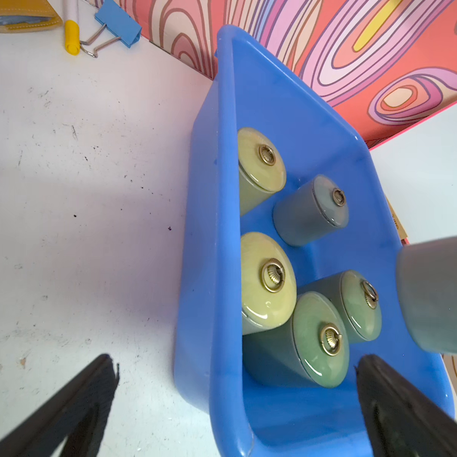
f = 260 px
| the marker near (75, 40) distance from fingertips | 368 mm |
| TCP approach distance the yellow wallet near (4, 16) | 248 mm |
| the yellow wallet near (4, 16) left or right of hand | left |
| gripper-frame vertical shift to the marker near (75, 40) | up 133 mm |
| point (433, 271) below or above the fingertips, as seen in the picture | above |
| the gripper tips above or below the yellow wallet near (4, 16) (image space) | below |
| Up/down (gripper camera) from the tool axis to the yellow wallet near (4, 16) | up |
